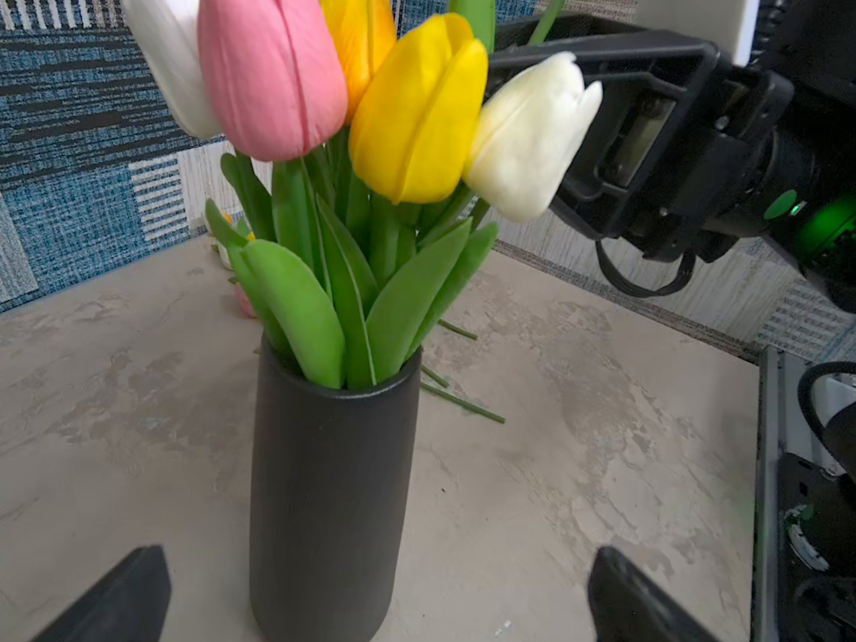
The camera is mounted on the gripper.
fingertip plane to the black vase at <334, 483> (mm): 80
